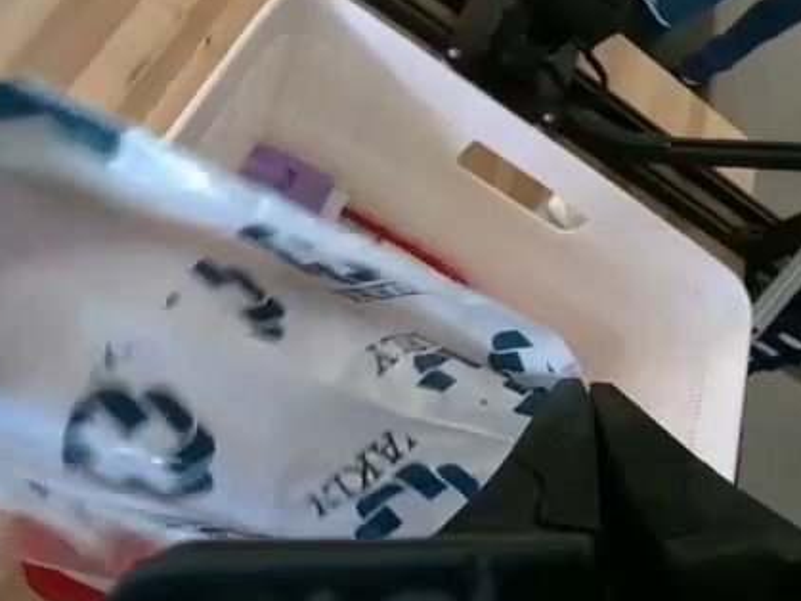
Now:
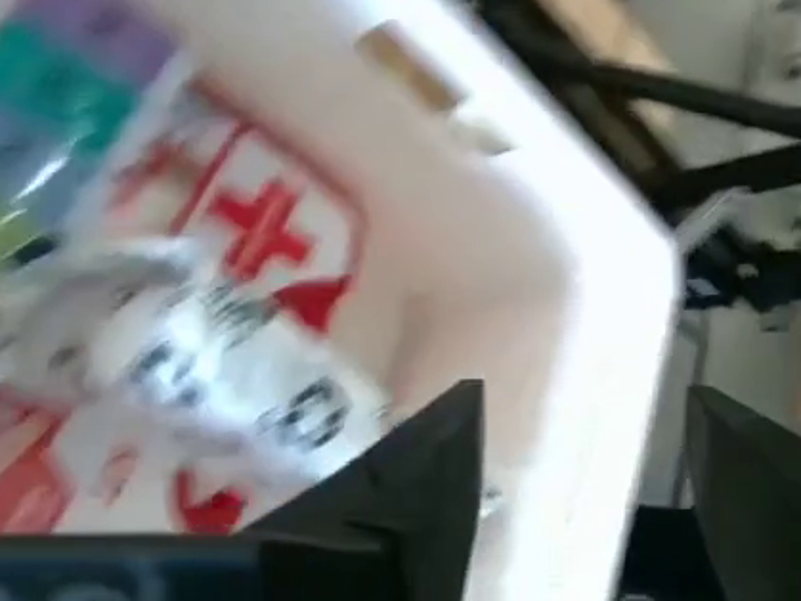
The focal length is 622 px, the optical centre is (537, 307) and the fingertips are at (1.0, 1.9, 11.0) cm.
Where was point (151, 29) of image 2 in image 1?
[321, 173]
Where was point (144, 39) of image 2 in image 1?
[314, 182]
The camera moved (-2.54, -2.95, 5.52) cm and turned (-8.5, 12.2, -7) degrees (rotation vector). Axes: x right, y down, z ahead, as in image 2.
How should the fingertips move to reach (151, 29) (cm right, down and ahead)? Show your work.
Match in image 1: (321, 173)
Lens distortion: small, but the point shifts too little to triangulate reliably
Depth by eye ≈ 25.6 cm
Right of the camera ≈ -16.1 cm
Down from the camera ≈ -11.6 cm
Offset = (right, down, depth) − fingertips = (-16.1, -11.6, 25.6) − (1.0, 1.9, 11.0) = (-17.1, -13.5, 14.6) cm
Is that point where the fingertips would close? no
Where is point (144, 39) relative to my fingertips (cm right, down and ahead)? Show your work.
Match in image 1: (314, 182)
Lens distortion: small, but the point shifts too little to triangulate reliably
Depth by eye ≈ 25.4 cm
Right of the camera ≈ -16.3 cm
Down from the camera ≈ -11.1 cm
Offset = (right, down, depth) − fingertips = (-16.3, -11.1, 25.4) − (1.0, 1.9, 11.0) = (-17.3, -13.0, 14.4) cm
Is that point where the fingertips would close? no
